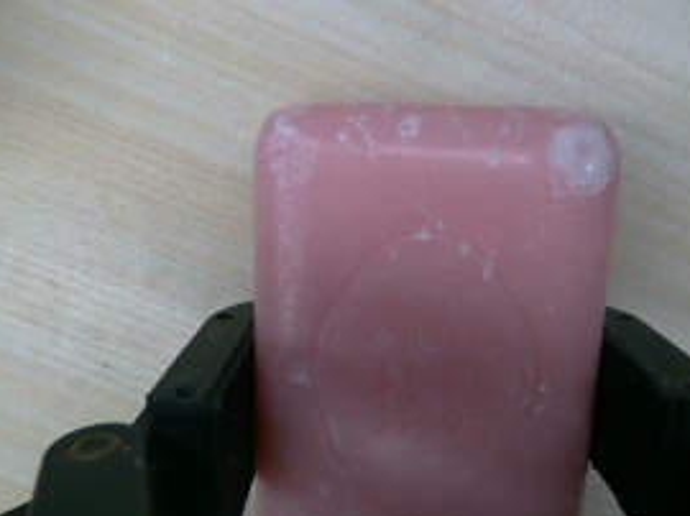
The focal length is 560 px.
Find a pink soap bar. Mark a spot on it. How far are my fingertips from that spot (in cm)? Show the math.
Where the fingertips would meet: pixel (413, 338), depth ≈ 11.2 cm
Pink soap bar: pixel (435, 208), depth ≈ 7.3 cm
Forward = object depth − fingertip depth = 7.3 − 11.2 = -3.9 cm
Right of the fingertips ≈ 0.0 cm
Down from the fingertips ≈ -1.9 cm
Distance = √(forward² + right² + down²) = √((-3.9)² + 0.0² + (-1.9)²) = 4.3 cm
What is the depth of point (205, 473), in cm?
7.0
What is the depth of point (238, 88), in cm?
10.5
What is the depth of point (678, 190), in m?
0.10
